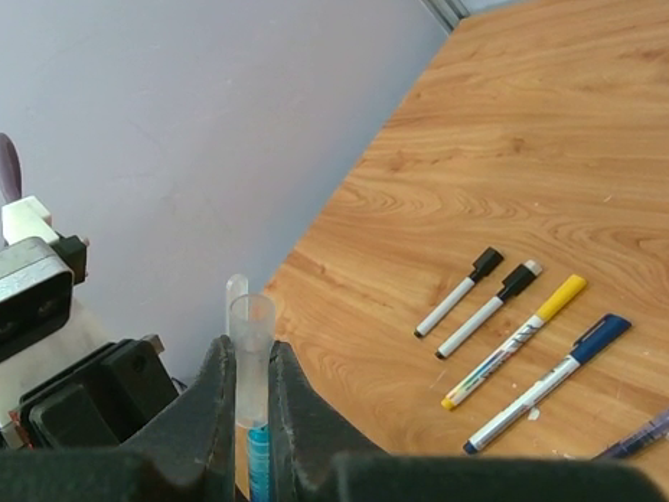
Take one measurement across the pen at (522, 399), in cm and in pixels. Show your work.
Actual size ~ 13.9 cm
Edges: (464, 447), (622, 317)
Size in the image = sqrt((622 - 464)**2 + (447 - 317)**2) = 205 px
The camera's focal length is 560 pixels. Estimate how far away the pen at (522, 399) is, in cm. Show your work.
Depth = focal length * actual size / size in the image = 560 * 13.9 / 205 = 38.0 cm
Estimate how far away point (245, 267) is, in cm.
86.9
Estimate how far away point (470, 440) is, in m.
0.403
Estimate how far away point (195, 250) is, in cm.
83.5
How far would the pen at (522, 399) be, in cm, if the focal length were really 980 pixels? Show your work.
Depth = focal length * actual size / size in the image = 980 * 13.9 / 205 = 66.4 cm
